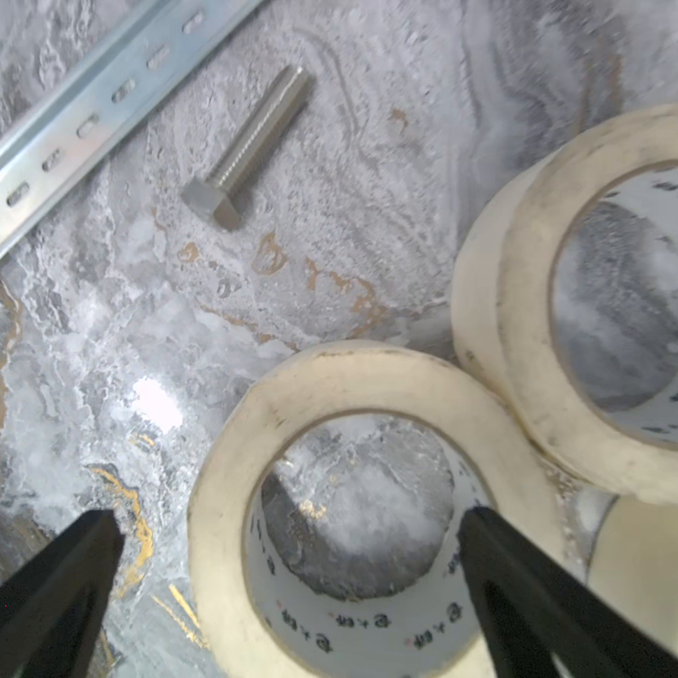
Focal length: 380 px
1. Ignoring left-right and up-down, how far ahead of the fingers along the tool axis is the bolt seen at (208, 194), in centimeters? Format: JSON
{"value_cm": 7.7}
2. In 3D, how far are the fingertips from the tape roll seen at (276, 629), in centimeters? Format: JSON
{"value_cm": 4.8}
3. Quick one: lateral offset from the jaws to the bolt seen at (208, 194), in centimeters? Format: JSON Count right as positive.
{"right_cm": -2.8}
